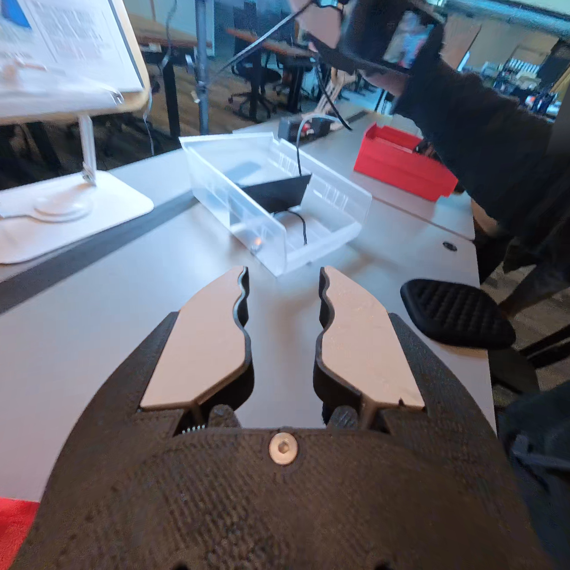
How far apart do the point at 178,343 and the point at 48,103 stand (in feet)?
1.259

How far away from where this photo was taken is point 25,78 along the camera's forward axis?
259 mm

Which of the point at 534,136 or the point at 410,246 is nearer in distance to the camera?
the point at 534,136

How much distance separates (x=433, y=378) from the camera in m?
0.069

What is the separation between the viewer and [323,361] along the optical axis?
74 mm

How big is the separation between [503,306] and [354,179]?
33.00 inches

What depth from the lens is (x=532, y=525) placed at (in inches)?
8.93

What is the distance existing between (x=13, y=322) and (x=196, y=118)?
326.2 cm

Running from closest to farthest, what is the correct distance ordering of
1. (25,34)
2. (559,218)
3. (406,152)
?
(25,34) < (559,218) < (406,152)

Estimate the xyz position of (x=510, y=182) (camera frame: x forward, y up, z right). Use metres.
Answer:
(0.310, 0.133, 0.293)

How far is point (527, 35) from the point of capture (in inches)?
154.22

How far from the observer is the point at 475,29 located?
5.452 ft

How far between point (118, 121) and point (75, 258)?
2.261 m

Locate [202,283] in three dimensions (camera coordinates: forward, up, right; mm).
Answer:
(348, 2, -120)

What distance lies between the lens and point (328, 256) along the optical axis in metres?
0.452

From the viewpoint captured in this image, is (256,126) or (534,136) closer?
(534,136)

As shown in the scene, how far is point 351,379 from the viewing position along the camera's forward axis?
0.068 metres

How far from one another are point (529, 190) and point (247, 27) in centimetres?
395.2

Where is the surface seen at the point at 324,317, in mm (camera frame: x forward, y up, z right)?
(103, -14, 17)

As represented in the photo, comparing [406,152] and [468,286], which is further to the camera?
[406,152]

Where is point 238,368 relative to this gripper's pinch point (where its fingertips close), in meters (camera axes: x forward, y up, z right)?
(-0.073, -0.034, -0.013)

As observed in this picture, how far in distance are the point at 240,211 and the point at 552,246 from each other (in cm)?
43.4

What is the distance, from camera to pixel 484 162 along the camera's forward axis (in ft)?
1.022

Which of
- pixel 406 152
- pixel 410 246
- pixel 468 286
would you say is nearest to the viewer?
pixel 468 286

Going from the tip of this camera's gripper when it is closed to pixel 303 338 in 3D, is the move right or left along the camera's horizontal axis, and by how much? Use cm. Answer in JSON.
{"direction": "right", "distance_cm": 2.5}

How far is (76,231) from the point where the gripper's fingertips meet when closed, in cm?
38.5

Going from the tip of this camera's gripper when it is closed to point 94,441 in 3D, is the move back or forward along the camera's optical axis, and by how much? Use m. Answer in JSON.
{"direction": "back", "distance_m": 0.090}
